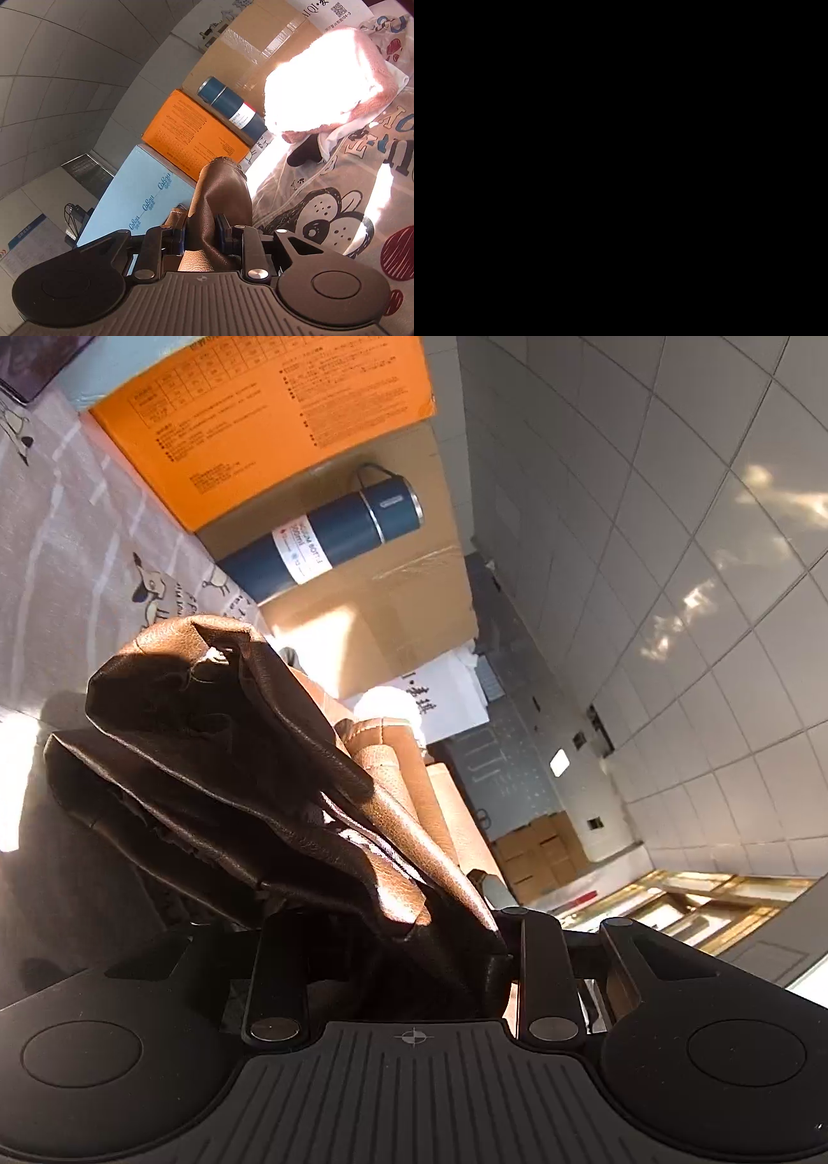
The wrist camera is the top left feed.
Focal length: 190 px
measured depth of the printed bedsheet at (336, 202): 6.8 in
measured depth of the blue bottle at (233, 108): 17.6 in
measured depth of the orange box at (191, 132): 22.3 in
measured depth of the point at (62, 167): 126.9 in
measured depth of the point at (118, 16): 66.5 in
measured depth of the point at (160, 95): 147.5 in
